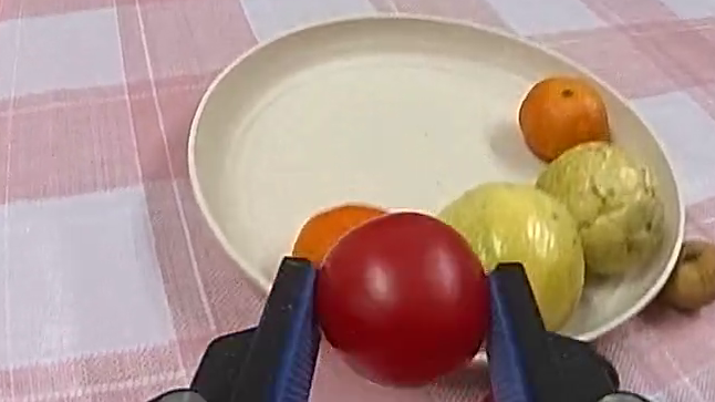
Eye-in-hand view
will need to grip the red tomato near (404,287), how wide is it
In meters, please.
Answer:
About 0.029 meters, judging by the image.
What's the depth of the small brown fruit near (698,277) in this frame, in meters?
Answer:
Looks like 0.232 meters.
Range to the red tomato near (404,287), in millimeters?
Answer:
Roughly 108 millimeters from the viewpoint.
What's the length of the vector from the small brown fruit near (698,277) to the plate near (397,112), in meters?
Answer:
My estimate is 0.153 meters.
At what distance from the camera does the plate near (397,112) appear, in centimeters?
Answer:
31.4 centimeters, roughly.
